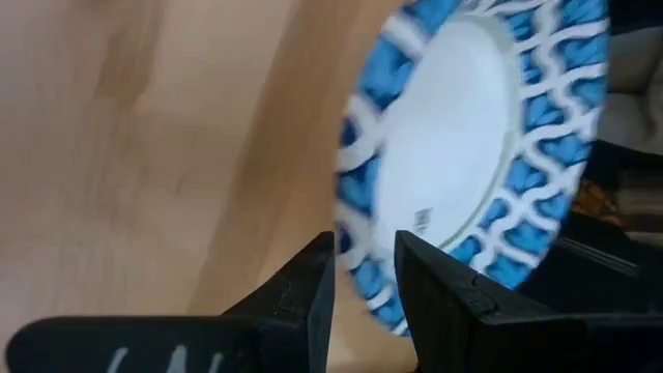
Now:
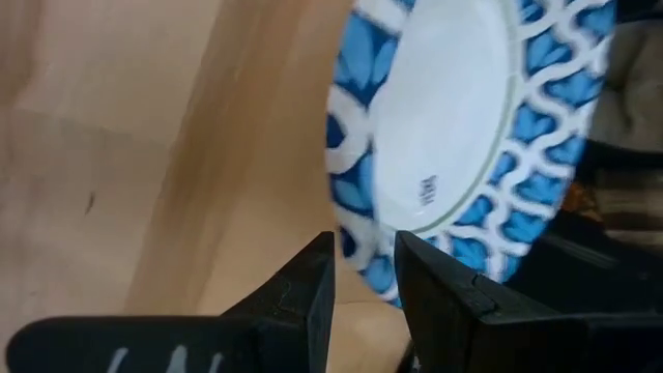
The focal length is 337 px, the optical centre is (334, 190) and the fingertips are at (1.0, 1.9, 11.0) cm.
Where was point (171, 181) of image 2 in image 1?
[239, 173]
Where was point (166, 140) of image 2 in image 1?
[239, 133]
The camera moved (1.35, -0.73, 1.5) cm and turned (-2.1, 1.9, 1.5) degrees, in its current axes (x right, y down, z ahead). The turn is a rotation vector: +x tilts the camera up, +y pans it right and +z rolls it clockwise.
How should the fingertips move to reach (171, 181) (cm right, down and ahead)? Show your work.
Same point in image 1: (239, 173)
Lens distortion: small
Without the rotation = (239, 173) rotated by (2.1, -1.9, -1.5) degrees = (226, 163)
Disparity in x = 226 - 171 = 55 px
Pixels from centre = 226 - 334 = -108 px
Depth = (focal length * move right - pixels from centre * move ahead) / disparity = (337 * 1.35 - (-108) * 1.5) / 55 = (454.95 - (-162)) / 55 = 616.95 / 55 = 11.2 cm
Right of the camera = (x - centre x) * depth / focal length = (171 - 334) * 11.2 / 337 = -5.4 cm
Down from the camera = (y - centre y) * depth / focal length = (181 - 190) * 11.2 / 337 = -0.3 cm
From the fingertips = (right, down, depth) - fingertips = (-5.4, -0.3, 11.2) - (1.0, 1.9, 11.0) = (-6.4, -2.2, 0.2) cm
Would closing now pinch that exact spot? no
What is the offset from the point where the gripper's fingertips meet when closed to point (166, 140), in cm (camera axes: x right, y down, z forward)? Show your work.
Same point in image 1: (239, 133)
Lens distortion: small
Without the rotation = (239, 133) rotated by (2.1, -1.9, -1.5) degrees = (224, 122)
Disparity in x = 224 - 166 = 58 px
Pixels from centre = 224 - 334 = -110 px
Depth = (focal length * move right - pixels from centre * move ahead) / disparity = (337 * 1.35 - (-110) * 1.5) / 58 = (454.95 - (-165)) / 58 = 619.95 / 58 = 10.7 cm
Right of the camera = (x - centre x) * depth / focal length = (166 - 334) * 10.7 / 337 = -5.3 cm
Down from the camera = (y - centre y) * depth / focal length = (140 - 190) * 10.7 / 337 = -1.6 cm
From the fingertips = (right, down, depth) - fingertips = (-5.3, -1.6, 10.7) - (1.0, 1.9, 11.0) = (-6.3, -3.5, -0.3) cm
Would closing now pinch that exact spot? no
